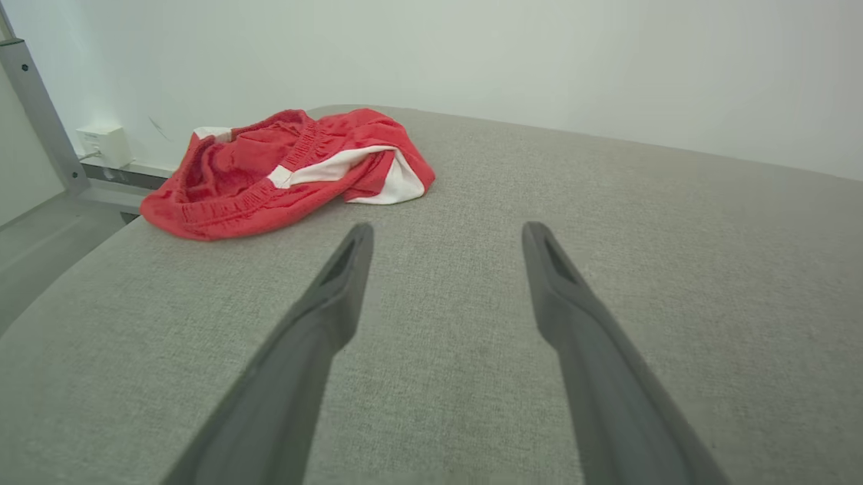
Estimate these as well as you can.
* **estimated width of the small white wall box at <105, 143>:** 4.0 in
